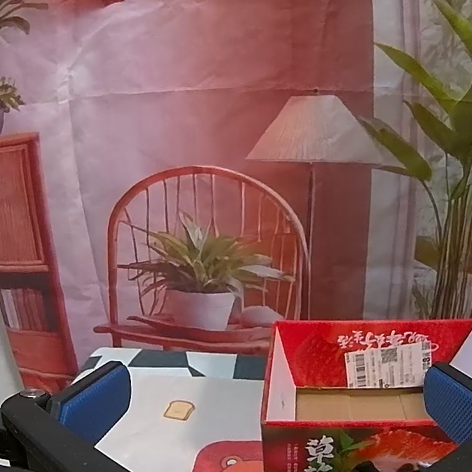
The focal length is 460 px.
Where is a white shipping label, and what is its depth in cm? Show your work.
Location: (385, 365)
Edges: (345, 369), (430, 361)
Apparent size = sqrt((430 - 345)^2 + (369 - 361)^2) = 85 px
True size: about 13.2 cm
Depth = focal length * true size / apparent size = 460 * 13.2 / 85 = 71.4 cm
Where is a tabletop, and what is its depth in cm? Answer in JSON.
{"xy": [175, 383], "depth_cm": 73.4}
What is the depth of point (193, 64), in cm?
78.1
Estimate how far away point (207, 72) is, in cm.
78.3
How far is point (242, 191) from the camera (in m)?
0.854
